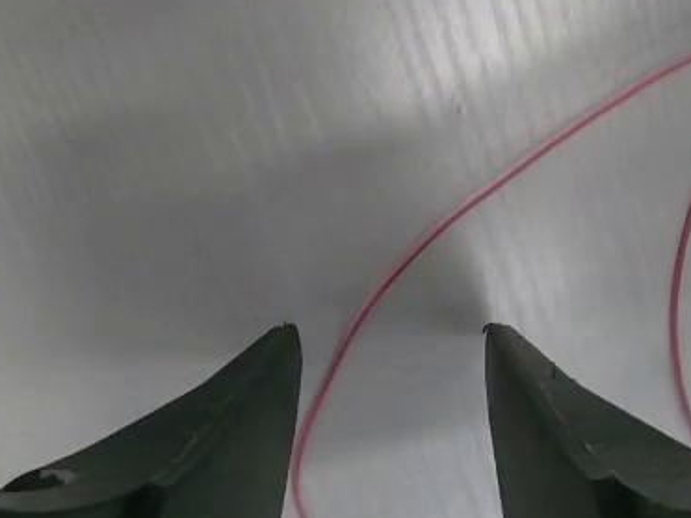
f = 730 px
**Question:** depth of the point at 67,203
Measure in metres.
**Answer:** approx. 0.144 metres

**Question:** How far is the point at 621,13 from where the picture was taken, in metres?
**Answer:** approx. 0.138 metres

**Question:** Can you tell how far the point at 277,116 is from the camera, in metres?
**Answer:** approx. 0.141 metres

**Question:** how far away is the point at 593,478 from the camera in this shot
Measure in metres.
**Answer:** approx. 0.070 metres

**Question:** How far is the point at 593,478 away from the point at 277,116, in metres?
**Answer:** approx. 0.094 metres

